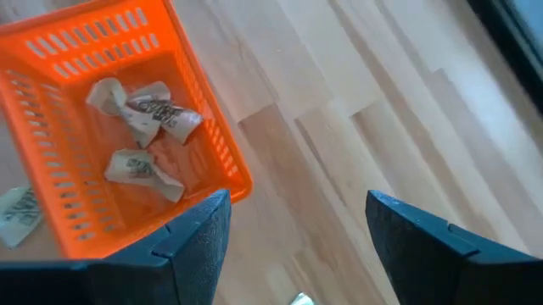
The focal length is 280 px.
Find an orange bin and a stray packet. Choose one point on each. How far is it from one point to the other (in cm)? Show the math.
Orange bin: pixel (104, 38), depth ≈ 19.4 cm
Stray packet: pixel (132, 169), depth ≈ 20.9 cm
Gap across the image ≈ 9.4 cm
Depth gap = 20.9 − 19.4 = 1.5 cm
Total distance = √(gap across the image² + depth gap²) = √(9.4² + 1.5²) = 9.5 cm
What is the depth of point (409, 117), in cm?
26.1
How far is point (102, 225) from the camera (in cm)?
19.0
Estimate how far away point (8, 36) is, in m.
0.165
